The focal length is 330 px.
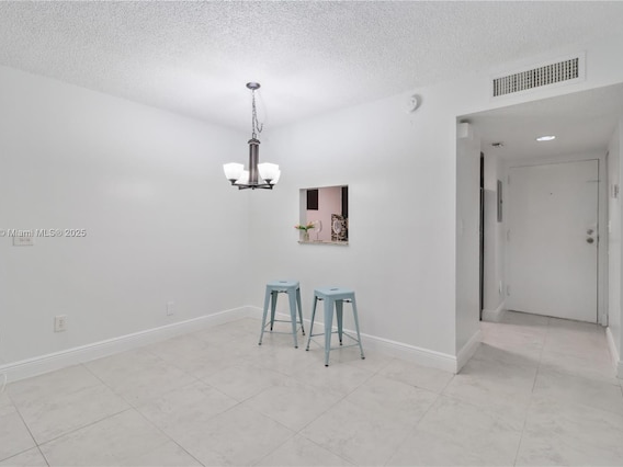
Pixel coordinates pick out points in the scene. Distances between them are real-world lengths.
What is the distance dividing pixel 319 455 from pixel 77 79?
10.6ft

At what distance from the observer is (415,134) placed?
2948 mm

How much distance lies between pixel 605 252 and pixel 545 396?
258cm

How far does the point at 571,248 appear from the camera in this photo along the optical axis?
14.1 feet

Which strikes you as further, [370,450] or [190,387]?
[190,387]

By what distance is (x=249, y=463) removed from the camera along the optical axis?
5.43 ft

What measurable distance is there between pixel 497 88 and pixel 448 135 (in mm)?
453

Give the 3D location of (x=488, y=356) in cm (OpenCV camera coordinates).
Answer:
(160, 112, 310)

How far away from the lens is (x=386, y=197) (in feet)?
10.2

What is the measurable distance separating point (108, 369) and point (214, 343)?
37.1 inches

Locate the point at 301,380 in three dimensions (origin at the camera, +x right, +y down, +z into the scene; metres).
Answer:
(-0.08, 1.12, 2.53)

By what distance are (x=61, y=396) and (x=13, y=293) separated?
0.89 metres

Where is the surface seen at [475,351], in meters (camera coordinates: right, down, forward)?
(1.53, 1.11, 3.21)

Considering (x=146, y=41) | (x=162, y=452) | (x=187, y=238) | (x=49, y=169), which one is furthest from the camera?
(x=187, y=238)

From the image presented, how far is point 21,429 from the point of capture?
1.88 m

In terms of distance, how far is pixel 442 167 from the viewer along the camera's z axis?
2.81 m

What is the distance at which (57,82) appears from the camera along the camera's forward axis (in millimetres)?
2644

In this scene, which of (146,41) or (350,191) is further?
(350,191)

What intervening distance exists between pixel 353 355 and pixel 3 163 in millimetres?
3222

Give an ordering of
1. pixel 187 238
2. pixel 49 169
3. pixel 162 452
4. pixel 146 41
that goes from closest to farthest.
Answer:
pixel 162 452
pixel 146 41
pixel 49 169
pixel 187 238

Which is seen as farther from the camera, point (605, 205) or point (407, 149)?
point (605, 205)

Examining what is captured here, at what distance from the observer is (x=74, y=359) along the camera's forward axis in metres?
2.74

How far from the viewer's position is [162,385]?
7.97ft
